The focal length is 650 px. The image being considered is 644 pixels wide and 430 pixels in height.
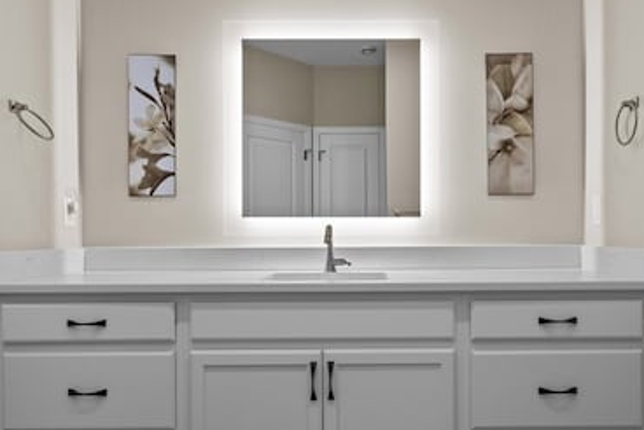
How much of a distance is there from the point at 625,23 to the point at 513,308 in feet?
3.48

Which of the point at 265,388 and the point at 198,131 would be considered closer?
the point at 265,388

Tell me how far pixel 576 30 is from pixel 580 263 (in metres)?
0.90

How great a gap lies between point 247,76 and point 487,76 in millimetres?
933

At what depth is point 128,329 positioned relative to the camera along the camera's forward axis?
1948 millimetres

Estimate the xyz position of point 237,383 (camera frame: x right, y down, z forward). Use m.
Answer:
(-0.25, 0.50, 1.92)

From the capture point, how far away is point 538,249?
239 centimetres

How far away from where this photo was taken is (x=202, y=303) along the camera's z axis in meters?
1.94

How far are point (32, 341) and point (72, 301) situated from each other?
17 centimetres

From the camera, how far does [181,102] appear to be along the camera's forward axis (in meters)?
2.57

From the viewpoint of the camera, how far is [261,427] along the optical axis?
1.91 meters

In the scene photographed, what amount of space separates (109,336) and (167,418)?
11.7 inches

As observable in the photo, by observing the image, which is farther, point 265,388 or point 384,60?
point 384,60

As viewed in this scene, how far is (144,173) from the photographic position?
2.55 meters

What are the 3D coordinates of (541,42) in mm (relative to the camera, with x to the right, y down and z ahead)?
(854, -667, 2495)

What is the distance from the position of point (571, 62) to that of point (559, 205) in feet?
1.83

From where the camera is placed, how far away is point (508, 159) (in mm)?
2488

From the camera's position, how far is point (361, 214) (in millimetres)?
2558

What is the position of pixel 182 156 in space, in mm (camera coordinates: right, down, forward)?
(-535, -225, 2564)

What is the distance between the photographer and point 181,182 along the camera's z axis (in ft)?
8.41

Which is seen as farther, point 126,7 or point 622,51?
point 126,7
